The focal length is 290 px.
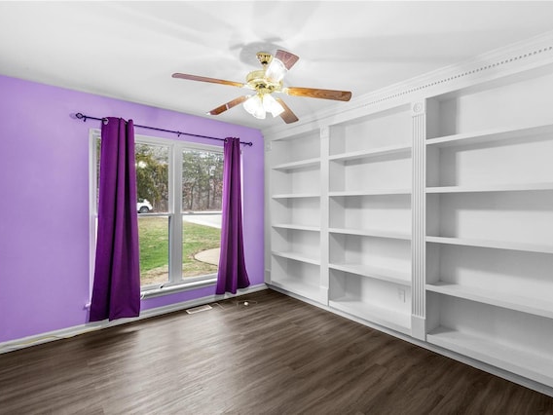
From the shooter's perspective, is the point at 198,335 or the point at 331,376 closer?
the point at 331,376

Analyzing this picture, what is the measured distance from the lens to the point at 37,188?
114 inches

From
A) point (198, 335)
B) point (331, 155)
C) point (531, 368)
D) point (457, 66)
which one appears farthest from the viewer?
point (331, 155)

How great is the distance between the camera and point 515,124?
2.27 m

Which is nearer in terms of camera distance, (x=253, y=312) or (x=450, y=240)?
(x=450, y=240)

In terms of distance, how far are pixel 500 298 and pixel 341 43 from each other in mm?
2360

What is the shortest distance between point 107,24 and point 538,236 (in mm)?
3547

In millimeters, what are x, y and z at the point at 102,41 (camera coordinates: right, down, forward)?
(-1278, -1225, 2157)

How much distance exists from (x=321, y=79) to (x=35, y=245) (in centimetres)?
323

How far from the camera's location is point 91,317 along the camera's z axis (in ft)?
10.2

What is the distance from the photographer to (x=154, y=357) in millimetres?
2627

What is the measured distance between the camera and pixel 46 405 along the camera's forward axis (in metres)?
2.04

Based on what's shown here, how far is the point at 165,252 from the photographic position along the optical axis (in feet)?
12.6

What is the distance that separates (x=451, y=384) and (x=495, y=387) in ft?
1.03

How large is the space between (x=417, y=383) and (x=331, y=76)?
2706 millimetres

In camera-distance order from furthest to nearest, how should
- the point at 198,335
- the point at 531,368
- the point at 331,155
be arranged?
the point at 331,155 > the point at 198,335 > the point at 531,368

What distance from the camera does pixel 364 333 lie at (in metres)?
3.02

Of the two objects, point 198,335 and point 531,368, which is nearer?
point 531,368

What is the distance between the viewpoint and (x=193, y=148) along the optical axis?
3.98 metres

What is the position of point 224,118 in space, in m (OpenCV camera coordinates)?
(-0.72, -1.25, 4.04)

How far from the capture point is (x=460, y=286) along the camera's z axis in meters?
2.59

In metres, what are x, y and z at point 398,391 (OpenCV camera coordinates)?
(0.91, 1.37, 2.09)

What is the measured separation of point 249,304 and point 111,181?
2277 mm
